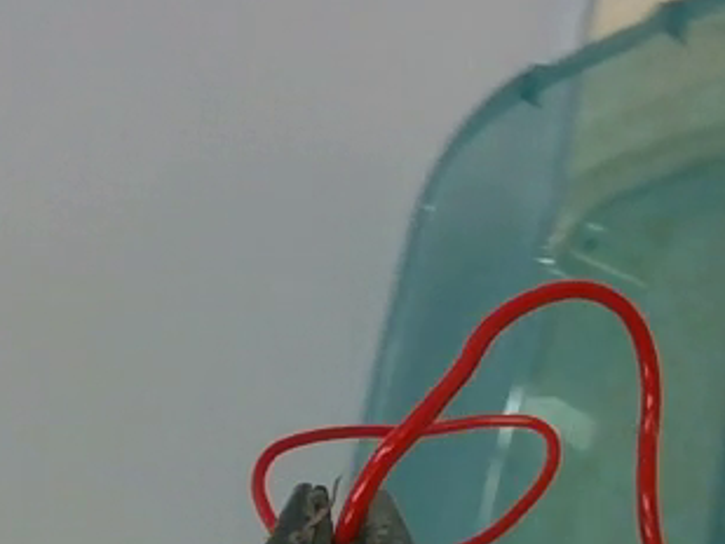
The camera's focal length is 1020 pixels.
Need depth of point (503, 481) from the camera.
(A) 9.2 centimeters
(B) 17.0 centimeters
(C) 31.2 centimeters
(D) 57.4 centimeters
(D)
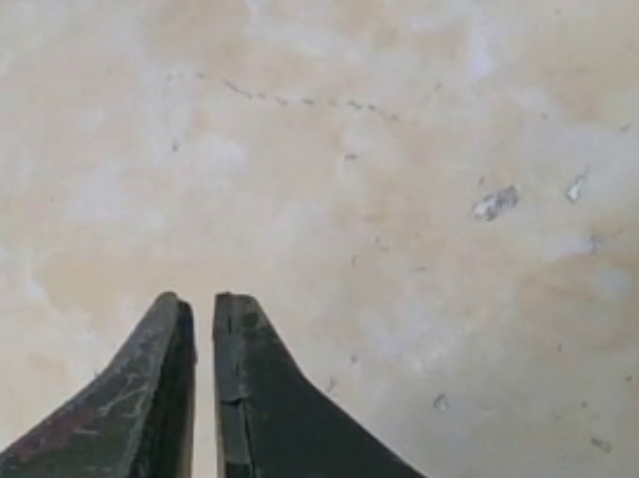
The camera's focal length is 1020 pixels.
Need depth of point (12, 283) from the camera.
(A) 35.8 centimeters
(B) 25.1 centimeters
(B)
